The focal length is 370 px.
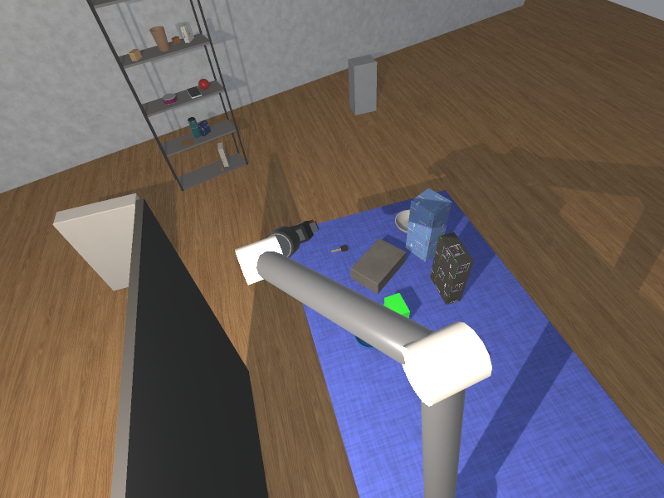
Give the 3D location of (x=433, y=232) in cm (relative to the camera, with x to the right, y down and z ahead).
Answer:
(26.7, -4.2, 96.9)

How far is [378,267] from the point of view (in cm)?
99.4

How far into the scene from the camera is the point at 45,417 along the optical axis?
171.9 centimetres

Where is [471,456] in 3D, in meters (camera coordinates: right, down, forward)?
(0.275, 0.410, 0.731)

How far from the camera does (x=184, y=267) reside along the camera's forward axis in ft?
3.792

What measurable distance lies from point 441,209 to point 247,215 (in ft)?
5.942

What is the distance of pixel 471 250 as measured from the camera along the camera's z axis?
1.068 meters

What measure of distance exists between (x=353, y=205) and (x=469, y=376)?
2.220 metres

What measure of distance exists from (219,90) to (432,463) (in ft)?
8.300

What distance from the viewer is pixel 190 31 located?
2.228 meters

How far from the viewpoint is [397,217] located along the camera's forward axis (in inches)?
45.20

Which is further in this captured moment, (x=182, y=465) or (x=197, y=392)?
(x=197, y=392)

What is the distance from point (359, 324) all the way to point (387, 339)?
3.6 cm

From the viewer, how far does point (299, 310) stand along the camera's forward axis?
1.996 metres

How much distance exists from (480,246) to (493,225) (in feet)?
4.439

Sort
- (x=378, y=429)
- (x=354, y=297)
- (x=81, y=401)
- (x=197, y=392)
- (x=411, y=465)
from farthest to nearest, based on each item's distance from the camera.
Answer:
(x=81, y=401)
(x=197, y=392)
(x=378, y=429)
(x=411, y=465)
(x=354, y=297)

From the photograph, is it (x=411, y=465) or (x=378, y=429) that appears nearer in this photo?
(x=411, y=465)

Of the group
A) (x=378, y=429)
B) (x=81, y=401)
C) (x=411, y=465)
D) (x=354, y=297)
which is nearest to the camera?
(x=354, y=297)

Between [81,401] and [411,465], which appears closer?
[411,465]

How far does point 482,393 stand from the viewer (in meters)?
0.807

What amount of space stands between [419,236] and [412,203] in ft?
0.343

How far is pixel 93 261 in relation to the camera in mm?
1976

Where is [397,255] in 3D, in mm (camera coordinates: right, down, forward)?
(182, 17, 1017)
